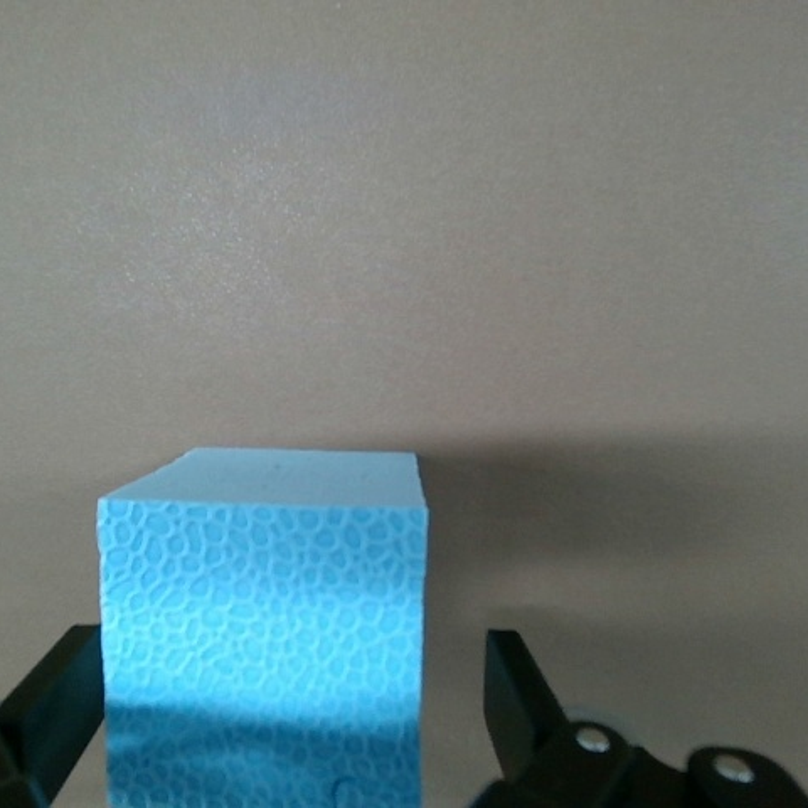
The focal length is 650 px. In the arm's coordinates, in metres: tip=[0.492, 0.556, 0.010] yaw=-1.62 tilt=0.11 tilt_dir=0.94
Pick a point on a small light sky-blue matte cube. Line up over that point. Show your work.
Small light sky-blue matte cube: at (265, 632)
Going straight down, the gripper lands at: (301, 643)
Error right in the picture ≈ 0.002 m
Error up in the picture ≈ 0.024 m
Picture right, in the arm's axes = (cos(yaw), sin(yaw)) = (cos(-1.62), sin(-1.62)) = (-0.049, -0.999)
Picture up, in the arm's axes = (-sin(yaw), cos(yaw)) = (0.999, -0.049)
Move = error right * picture right + error up * picture up = 0.002 * (-0.049, -0.999) + 0.024 * (0.999, -0.049) = (0.024, -0.003) m
Goal = tip + move = (0.492, 0.556) + (0.024, -0.003) = (0.516, 0.553) m
Length of the move = sqrt(0.024^2 + (-0.003)^2) = 0.024 m
Lined up before the move (within 0.02 m)? 0.024 >= 0.02, so no
